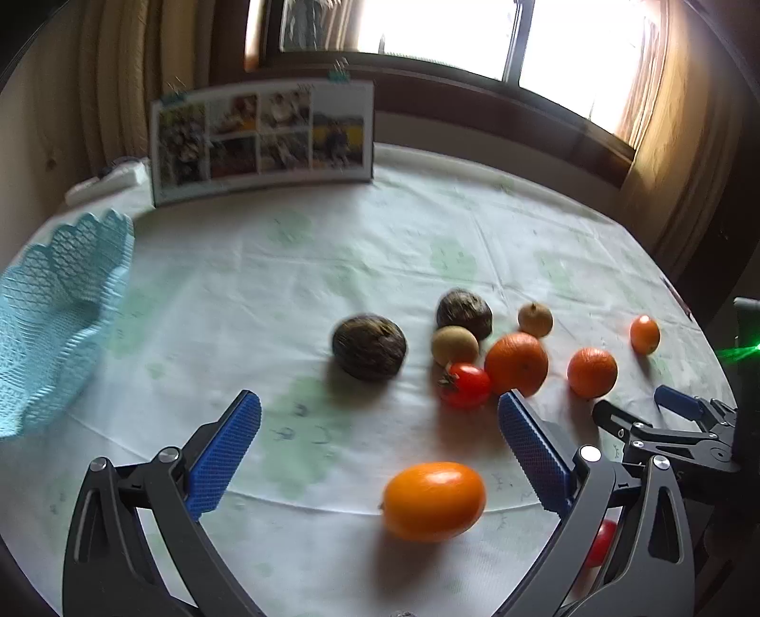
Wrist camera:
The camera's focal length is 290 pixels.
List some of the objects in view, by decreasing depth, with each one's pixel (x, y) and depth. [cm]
- green binder clip: [339, 73], 27.4 cm
- light brown round fruit: [535, 319], 18.9 cm
- light brown round fruit: [452, 344], 16.2 cm
- orange oval fruit: [592, 372], 14.8 cm
- orange oval fruit: [519, 361], 14.4 cm
- red tomato: [463, 386], 14.1 cm
- orange oval fruit: [435, 501], 8.8 cm

